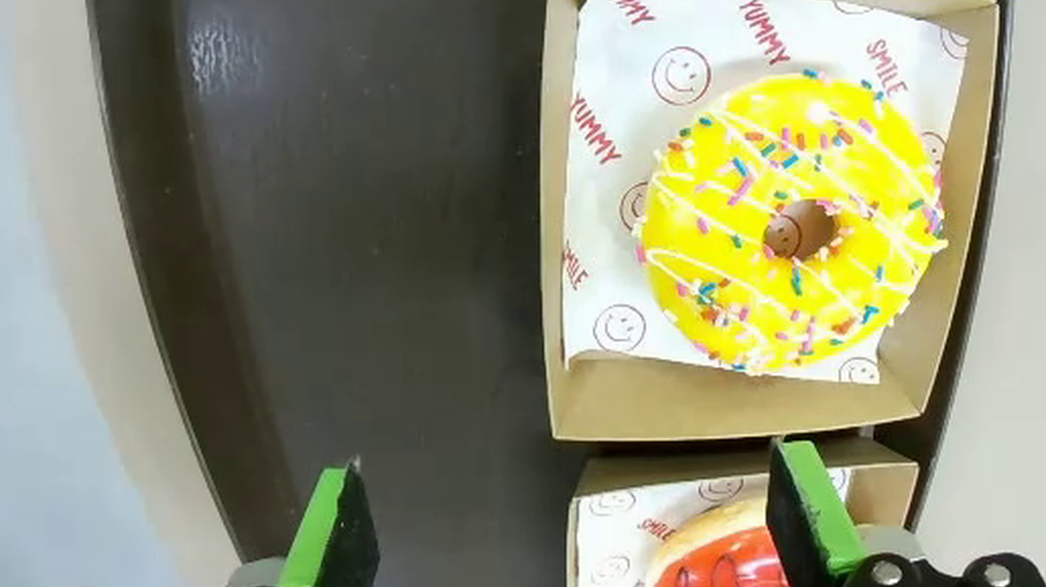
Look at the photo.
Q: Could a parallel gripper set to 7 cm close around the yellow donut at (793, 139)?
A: No.
